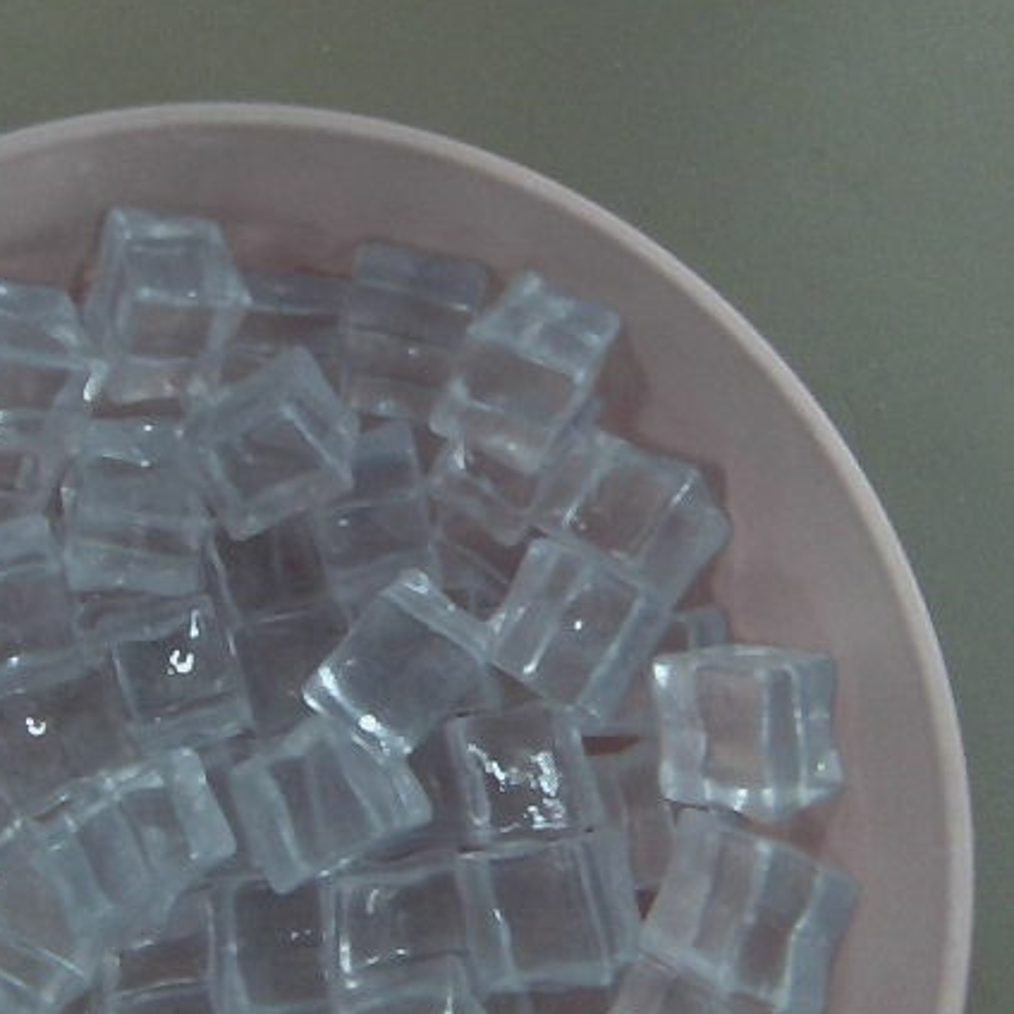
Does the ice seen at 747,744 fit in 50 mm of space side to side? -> Yes.
